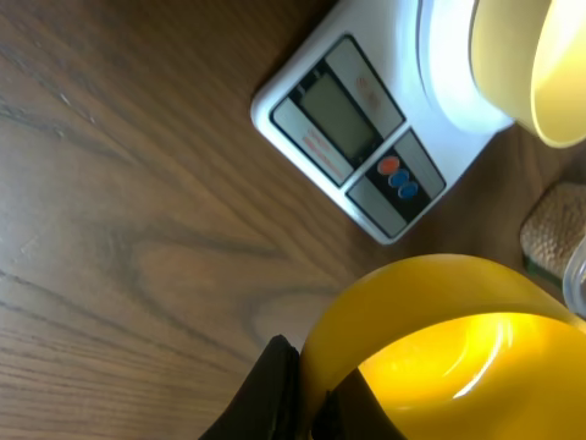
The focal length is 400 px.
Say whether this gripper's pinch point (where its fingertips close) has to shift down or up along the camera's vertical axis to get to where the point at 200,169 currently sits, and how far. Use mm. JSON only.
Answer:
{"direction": "up", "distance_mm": 59}

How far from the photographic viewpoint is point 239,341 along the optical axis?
0.888 ft

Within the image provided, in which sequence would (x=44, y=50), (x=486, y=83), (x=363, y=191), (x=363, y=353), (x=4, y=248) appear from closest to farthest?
1. (x=363, y=353)
2. (x=44, y=50)
3. (x=4, y=248)
4. (x=486, y=83)
5. (x=363, y=191)

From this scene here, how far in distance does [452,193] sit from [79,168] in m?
0.266

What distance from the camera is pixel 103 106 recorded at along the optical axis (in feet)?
0.544

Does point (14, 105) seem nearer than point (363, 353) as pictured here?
No

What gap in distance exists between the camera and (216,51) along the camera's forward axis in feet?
0.585

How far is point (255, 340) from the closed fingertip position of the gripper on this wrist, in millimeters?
192

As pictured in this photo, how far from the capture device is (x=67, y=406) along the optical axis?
224 mm

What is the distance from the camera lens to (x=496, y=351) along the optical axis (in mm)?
106

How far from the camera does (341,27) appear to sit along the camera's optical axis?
0.591ft

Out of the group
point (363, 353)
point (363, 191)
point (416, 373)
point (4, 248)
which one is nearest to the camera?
point (363, 353)

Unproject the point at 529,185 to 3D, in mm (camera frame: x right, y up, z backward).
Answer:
(233, 34, -379)

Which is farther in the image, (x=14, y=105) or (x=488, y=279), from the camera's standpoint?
(x=14, y=105)

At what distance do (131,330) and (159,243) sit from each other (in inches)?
2.19

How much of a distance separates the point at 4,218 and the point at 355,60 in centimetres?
17.0

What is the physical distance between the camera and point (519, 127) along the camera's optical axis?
327 mm

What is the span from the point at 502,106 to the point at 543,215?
0.238 meters

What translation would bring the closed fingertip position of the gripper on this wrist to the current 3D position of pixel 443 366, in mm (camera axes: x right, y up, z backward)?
(37, -4, -7)

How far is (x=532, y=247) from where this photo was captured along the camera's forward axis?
0.400 meters

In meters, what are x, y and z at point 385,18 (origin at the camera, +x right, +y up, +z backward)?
(0.044, 0.096, -0.187)

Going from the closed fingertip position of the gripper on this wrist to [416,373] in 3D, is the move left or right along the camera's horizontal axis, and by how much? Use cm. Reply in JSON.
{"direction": "right", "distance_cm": 2.9}

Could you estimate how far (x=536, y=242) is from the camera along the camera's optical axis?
392 mm

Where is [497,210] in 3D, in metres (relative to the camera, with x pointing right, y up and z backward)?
(0.196, 0.009, -0.370)

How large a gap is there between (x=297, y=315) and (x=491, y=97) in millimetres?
189

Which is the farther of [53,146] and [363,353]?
[53,146]

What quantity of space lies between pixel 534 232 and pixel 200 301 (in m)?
0.342
